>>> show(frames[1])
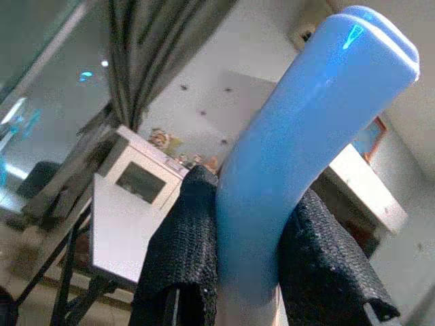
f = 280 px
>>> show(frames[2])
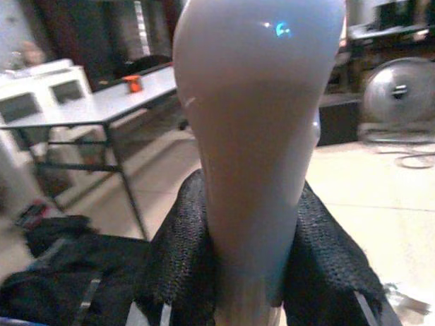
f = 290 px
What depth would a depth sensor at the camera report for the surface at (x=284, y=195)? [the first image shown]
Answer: About 6.6 cm.
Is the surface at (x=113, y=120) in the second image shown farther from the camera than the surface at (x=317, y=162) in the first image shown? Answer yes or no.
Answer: Yes.
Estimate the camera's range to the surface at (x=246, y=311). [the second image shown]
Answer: About 6.9 cm.
